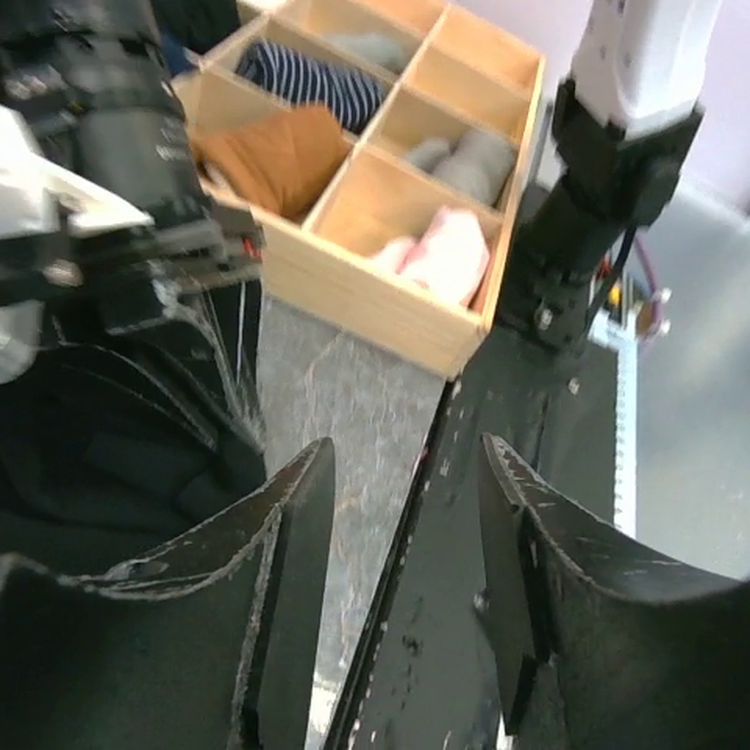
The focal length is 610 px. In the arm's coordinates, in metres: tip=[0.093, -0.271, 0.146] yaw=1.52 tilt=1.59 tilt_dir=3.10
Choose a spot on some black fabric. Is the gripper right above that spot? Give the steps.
Black fabric: pixel (61, 453)
Where the gripper would land: (287, 630)
Error right in the picture ~ -0.104 m
Error up in the picture ~ 0.057 m
Picture right, in the arm's axes = (cos(yaw), sin(yaw)) = (cos(1.52), sin(1.52)) = (0.051, 0.999)
Picture up, in the arm's axes = (-sin(yaw), cos(yaw)) = (-0.999, 0.051)
Move = error right * picture right + error up * picture up = -0.104 * (0.051, 0.999) + 0.057 * (-0.999, 0.051) = (-0.062, -0.101) m
Target = tip + move = (0.093, -0.271) + (-0.062, -0.101) = (0.031, -0.372) m
Length of the move = sqrt((-0.062)**2 + (-0.101)**2) = 0.119 m
Lined up (within 0.02 m)? 0.119 >= 0.02, so no
